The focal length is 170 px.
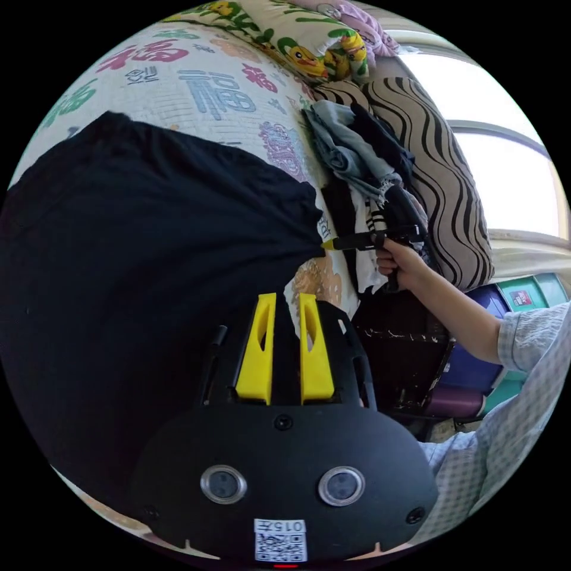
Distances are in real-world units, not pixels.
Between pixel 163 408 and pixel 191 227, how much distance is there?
0.570 feet

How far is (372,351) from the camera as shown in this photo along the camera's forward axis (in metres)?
0.540

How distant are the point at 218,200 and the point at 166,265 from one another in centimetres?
8.9

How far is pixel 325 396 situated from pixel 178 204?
0.582 feet

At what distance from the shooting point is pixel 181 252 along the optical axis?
126 mm

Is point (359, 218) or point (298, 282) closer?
point (298, 282)

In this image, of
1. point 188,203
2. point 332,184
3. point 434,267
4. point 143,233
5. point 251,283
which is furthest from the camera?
point 434,267

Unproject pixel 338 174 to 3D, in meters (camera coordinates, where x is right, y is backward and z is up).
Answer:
(0.126, -0.342, 0.287)

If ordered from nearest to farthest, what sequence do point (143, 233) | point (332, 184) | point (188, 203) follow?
point (143, 233) → point (188, 203) → point (332, 184)

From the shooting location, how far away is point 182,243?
0.124 m

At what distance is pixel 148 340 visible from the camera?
0.105m

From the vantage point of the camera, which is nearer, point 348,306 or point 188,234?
point 188,234

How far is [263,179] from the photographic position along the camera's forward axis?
7.60 inches

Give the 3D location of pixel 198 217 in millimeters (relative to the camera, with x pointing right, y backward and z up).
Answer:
(-84, -135, 69)

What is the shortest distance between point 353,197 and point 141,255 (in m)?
0.426

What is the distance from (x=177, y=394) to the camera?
12.1 cm

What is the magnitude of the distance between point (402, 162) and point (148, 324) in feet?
1.769

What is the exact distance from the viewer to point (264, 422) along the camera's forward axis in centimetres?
4.5

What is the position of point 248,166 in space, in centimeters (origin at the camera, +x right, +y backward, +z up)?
(-5.0, -17.6, 16.1)

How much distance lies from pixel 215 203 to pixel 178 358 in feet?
0.516

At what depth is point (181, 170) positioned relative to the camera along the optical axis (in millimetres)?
119

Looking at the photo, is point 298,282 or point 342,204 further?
point 342,204

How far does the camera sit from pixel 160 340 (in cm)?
11.3
